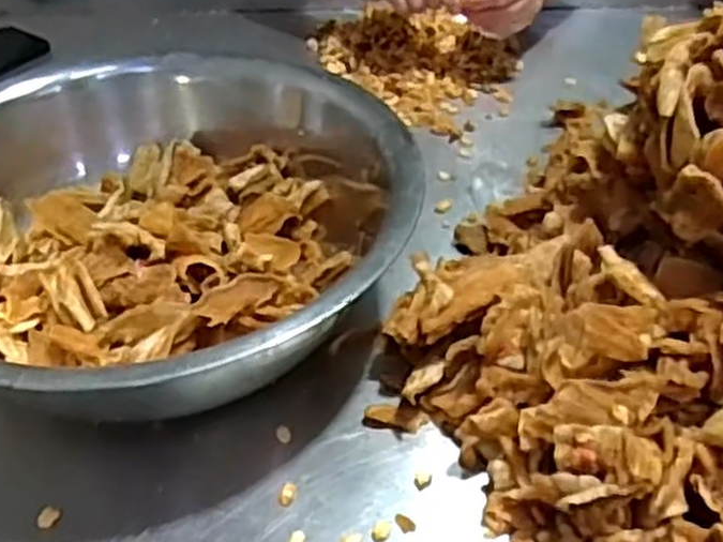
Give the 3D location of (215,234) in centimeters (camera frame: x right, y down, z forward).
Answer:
(-9.7, -2.5, 55.1)

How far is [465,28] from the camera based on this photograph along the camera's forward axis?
80.4cm

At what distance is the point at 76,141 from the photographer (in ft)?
1.79

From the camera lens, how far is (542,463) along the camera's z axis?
0.44m

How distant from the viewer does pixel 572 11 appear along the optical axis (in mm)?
866

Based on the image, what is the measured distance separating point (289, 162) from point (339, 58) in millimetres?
195

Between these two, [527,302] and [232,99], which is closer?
[527,302]

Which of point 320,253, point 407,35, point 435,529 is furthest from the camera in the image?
point 407,35

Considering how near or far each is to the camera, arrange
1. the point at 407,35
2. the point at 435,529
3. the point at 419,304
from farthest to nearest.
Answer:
the point at 407,35, the point at 419,304, the point at 435,529

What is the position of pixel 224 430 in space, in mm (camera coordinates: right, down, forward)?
(-83, 97, 504)

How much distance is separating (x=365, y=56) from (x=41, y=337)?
0.41m

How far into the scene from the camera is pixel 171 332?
1.597 feet

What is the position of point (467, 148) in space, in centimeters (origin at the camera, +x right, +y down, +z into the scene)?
(8.8, -10.2, 70.2)

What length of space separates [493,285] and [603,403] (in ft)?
0.31

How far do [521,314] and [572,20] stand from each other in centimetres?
49.3

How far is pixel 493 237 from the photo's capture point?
0.60 metres

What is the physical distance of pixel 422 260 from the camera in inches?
19.98

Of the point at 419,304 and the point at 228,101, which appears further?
the point at 228,101

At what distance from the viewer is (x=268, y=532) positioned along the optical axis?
0.44m

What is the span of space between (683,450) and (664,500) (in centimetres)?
2.8

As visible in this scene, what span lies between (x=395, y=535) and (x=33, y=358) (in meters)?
0.23

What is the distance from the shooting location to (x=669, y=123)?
45.2cm

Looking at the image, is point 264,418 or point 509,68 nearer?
point 264,418
